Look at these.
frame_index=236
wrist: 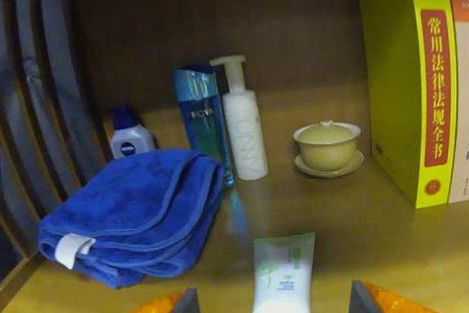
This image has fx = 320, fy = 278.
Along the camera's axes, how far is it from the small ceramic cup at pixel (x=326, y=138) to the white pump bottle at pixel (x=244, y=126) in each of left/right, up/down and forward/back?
103 mm left, 22 mm up, 32 mm forward.
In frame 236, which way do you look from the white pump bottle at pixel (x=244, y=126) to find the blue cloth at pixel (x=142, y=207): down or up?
Down.
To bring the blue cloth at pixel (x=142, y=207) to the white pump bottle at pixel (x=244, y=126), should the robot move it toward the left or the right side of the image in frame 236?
Right.
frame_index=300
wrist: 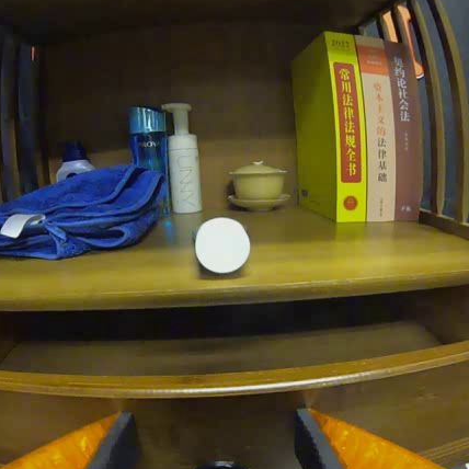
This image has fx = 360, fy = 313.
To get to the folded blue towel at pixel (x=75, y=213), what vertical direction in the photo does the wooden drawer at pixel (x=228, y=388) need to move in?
Up.
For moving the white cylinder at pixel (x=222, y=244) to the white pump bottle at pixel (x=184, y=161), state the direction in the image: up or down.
Up.
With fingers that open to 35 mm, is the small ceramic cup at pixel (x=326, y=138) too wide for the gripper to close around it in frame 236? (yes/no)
Yes.
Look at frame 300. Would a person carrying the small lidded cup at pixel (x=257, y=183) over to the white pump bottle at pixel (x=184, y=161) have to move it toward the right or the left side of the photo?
Left.
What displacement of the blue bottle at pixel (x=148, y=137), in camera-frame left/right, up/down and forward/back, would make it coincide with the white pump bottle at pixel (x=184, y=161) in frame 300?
49 mm right, 31 mm down, 36 mm forward.
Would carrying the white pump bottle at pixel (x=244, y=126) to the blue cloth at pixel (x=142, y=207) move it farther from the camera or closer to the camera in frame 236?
Closer.
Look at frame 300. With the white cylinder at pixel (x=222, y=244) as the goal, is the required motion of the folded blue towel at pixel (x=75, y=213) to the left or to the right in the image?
Right.
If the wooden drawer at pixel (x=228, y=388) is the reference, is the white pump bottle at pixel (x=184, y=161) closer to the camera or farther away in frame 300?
Farther.
